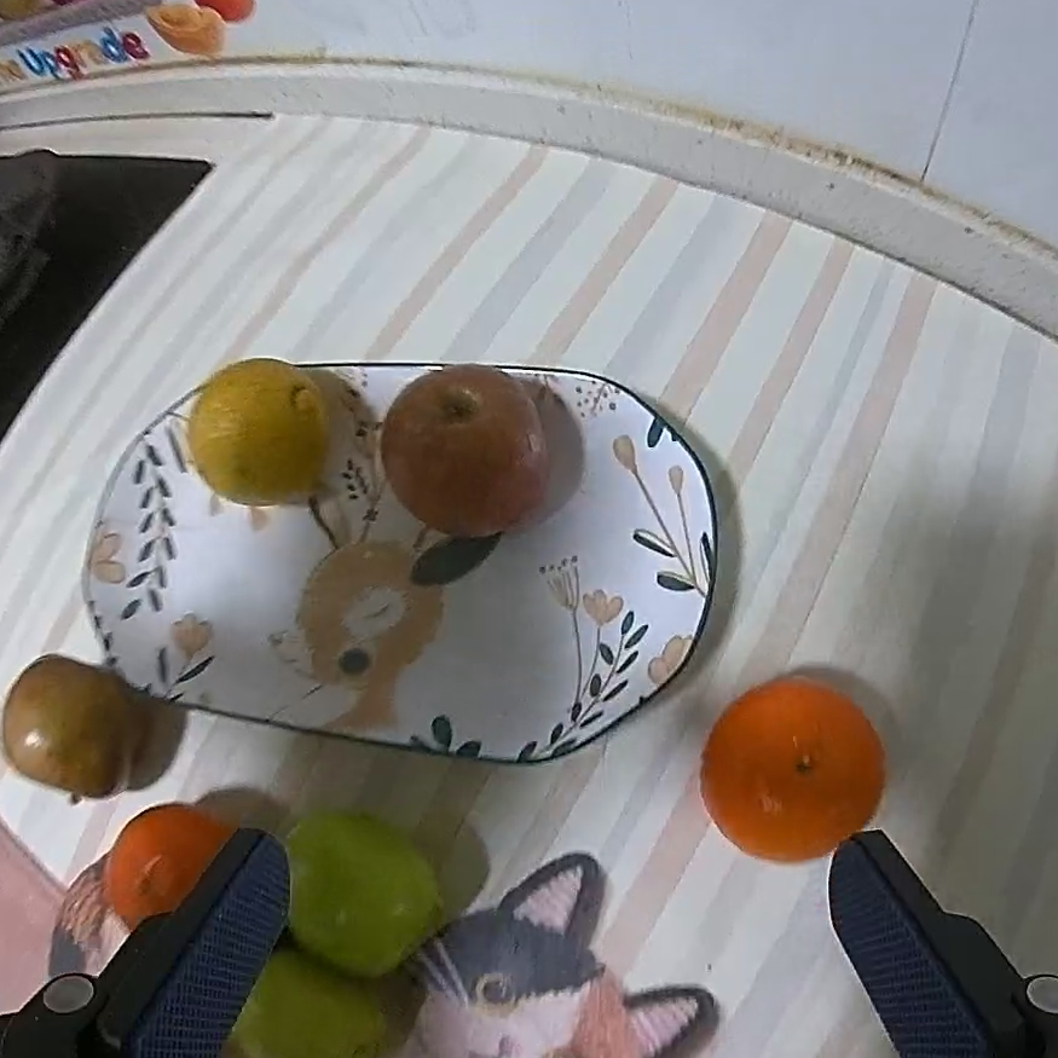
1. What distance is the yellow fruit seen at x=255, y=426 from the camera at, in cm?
Its depth is about 26.5 centimeters.
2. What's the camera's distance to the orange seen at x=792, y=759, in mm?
That's 227 millimeters.
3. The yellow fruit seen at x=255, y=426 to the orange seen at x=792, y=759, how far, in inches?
Close to 9.0 inches.
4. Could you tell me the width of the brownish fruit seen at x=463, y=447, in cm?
About 5.9 centimeters across.
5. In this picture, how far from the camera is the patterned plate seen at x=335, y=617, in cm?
Roughly 30.0 centimeters.
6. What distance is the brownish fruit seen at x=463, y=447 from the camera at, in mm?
It's roughly 250 millimeters from the lens.
